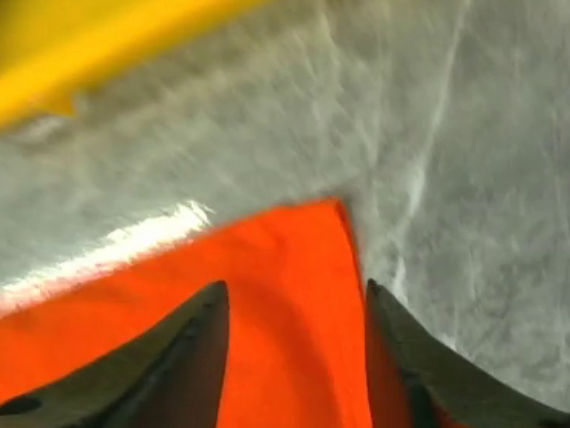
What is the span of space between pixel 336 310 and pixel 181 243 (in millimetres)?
73

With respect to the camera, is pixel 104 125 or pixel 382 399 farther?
pixel 104 125

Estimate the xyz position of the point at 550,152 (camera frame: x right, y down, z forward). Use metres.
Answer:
(0.109, -0.025, 0.241)

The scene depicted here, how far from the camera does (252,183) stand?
25.9cm

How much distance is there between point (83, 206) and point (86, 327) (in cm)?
5.4

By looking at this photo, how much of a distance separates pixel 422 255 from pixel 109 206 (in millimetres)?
137

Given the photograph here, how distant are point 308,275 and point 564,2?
0.153m

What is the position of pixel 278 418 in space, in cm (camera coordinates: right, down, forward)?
(-0.3, 8.8, 26.0)

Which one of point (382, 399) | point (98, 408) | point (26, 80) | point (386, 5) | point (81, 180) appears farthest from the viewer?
point (81, 180)

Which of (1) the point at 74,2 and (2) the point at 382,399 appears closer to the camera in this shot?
(2) the point at 382,399

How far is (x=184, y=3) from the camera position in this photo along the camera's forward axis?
0.645ft

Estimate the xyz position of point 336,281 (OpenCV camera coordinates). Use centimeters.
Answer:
(2.2, 2.9, 25.5)

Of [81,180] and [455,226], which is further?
[81,180]

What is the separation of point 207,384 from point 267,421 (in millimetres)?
153

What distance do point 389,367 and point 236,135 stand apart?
0.589ft

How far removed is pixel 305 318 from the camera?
0.257m

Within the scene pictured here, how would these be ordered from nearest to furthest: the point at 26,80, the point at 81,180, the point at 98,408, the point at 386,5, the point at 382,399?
the point at 98,408 → the point at 382,399 → the point at 26,80 → the point at 386,5 → the point at 81,180

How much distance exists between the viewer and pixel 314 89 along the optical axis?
25.4 centimetres

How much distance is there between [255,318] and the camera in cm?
26.0

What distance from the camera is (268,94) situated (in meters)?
0.256

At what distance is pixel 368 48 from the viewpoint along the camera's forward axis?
250mm

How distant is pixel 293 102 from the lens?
0.255 meters

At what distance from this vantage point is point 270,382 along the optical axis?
10.24 inches
